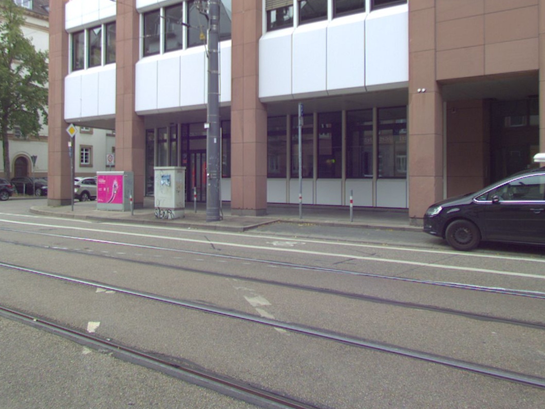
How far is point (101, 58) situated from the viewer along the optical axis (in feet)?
83.7

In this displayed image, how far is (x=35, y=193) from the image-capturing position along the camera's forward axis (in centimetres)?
3577

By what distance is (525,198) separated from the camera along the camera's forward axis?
10.5 m

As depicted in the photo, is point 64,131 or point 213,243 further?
point 64,131

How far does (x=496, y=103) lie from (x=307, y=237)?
8.87 m

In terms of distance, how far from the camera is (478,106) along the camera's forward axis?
55.7 ft

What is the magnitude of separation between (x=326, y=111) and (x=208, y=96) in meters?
5.74

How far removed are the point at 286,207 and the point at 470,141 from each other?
722cm

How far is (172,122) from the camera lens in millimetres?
22752

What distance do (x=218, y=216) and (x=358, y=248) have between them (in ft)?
18.8

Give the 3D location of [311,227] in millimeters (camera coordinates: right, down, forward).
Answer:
(1081, 633, 15082)

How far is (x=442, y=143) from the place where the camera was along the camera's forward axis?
1417 cm

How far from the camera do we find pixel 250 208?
16973mm

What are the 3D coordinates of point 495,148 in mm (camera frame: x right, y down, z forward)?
(7307, -1828, 17774)

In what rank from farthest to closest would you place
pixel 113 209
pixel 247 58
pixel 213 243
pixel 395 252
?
pixel 113 209 > pixel 247 58 > pixel 213 243 > pixel 395 252

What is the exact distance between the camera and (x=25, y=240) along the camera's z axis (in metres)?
11.5

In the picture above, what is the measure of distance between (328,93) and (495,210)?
21.0ft

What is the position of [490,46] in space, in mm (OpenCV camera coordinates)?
(5299, -3766, 12955)

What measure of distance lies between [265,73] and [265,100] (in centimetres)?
85

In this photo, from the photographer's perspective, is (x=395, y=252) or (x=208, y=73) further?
(x=208, y=73)

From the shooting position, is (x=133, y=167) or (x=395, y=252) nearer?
(x=395, y=252)

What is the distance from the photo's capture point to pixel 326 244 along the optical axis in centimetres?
1198

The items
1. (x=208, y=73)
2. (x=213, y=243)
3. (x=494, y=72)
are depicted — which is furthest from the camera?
(x=208, y=73)
